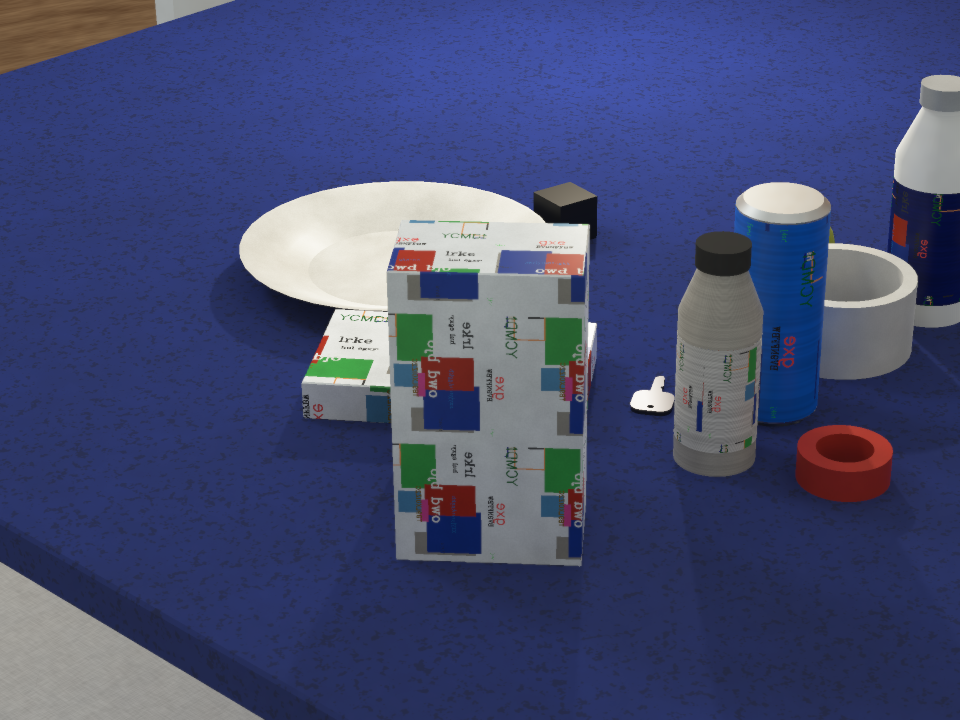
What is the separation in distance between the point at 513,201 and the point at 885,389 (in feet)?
1.062

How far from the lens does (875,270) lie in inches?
52.37

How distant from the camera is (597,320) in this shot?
1357mm

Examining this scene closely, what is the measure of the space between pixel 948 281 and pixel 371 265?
37.8 centimetres

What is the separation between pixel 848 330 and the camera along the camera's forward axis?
4.158 ft

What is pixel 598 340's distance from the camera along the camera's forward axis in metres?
1.332

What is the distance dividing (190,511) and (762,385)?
331 millimetres

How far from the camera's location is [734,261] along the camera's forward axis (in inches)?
44.55

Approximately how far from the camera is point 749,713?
99.1cm

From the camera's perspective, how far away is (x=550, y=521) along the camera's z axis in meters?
1.092

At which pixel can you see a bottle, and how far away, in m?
(718, 360), 1.149 m

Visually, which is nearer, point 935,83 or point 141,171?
point 935,83

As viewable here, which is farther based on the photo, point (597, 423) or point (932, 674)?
point (597, 423)

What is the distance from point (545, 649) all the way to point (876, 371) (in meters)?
0.349

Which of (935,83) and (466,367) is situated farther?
(935,83)

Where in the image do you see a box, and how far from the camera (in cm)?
(489,390), 105.9 cm

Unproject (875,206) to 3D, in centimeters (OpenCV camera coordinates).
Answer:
(28.1, -10.9, 151.4)

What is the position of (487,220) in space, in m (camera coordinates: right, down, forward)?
(0.005, -0.096, 1.467)

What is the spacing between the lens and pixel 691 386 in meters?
1.164
